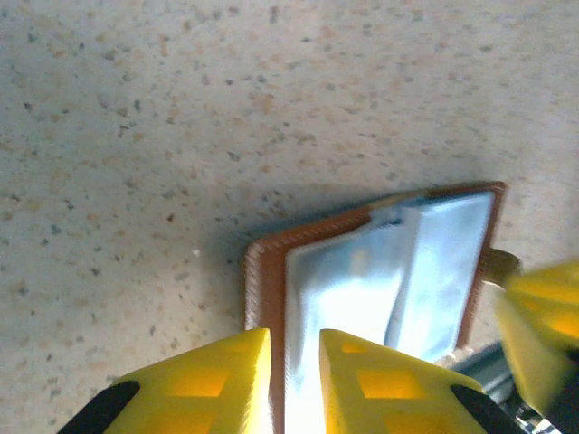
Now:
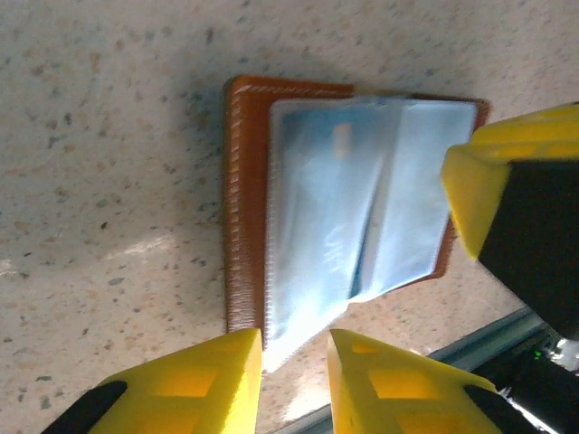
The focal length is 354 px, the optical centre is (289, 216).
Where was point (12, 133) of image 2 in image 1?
[84, 122]
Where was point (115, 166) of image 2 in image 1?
[182, 155]
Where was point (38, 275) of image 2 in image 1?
[108, 271]
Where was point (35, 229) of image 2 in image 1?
[105, 222]
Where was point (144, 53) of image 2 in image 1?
[210, 35]
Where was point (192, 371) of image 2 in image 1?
on the gripper
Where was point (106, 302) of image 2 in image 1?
[172, 299]
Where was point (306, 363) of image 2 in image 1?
hidden
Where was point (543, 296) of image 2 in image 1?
moved
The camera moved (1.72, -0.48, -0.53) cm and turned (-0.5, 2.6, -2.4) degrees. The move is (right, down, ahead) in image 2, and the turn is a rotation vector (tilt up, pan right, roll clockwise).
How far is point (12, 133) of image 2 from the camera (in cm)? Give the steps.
In image 1: (84, 122)
Lens distortion: small
Without the rotation = (84, 122) rotated by (0.5, -2.6, 2.4) degrees = (66, 107)
Shift in x = 66 − 12 = 54 px
Pixels from centre = 66 − 289 = -223 px
Depth = (focal length × move right − pixels from centre × move ahead) ÷ shift = (354 × 1.72 − (-223) × (-0.53)) ÷ 54 = (608.88 − 118.19) ÷ 54 = 490.69 ÷ 54 = 9.1 cm
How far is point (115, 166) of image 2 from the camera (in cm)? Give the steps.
In image 1: (182, 155)
Lens distortion: small
Without the rotation = (182, 155) rotated by (0.5, -2.6, 2.4) degrees = (167, 146)
Shift in x = 167 − 115 = 52 px
Pixels from centre = 167 − 289 = -122 px
Depth = (focal length × move right − pixels from centre × move ahead) ÷ shift = (354 × 1.72 − (-122) × (-0.53)) ÷ 52 = (608.88 − 64.66) ÷ 52 = 544.22 ÷ 52 = 10.5 cm
